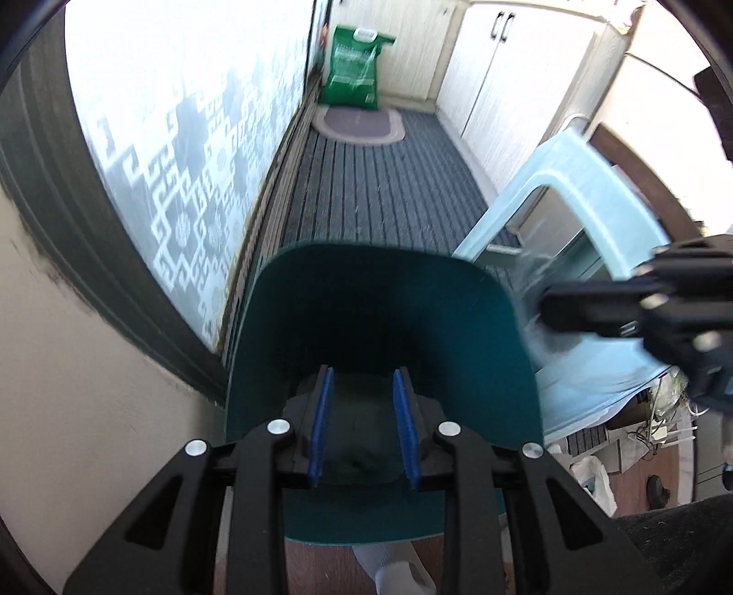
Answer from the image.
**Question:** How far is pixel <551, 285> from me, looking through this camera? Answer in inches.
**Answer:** 4

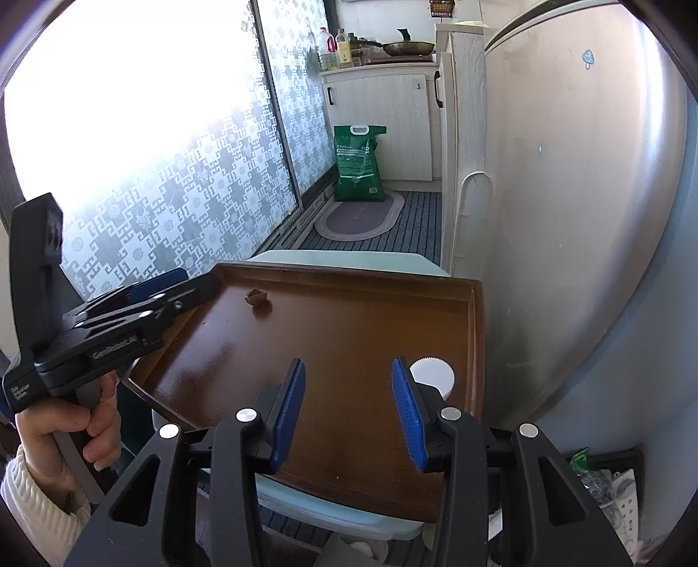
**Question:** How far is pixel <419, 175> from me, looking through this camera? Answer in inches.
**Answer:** 51

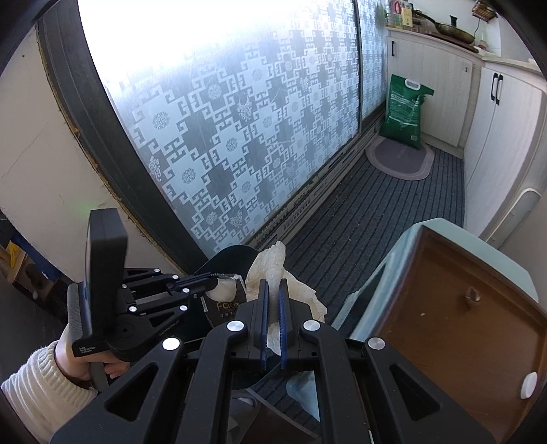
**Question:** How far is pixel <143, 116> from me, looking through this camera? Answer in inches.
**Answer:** 9

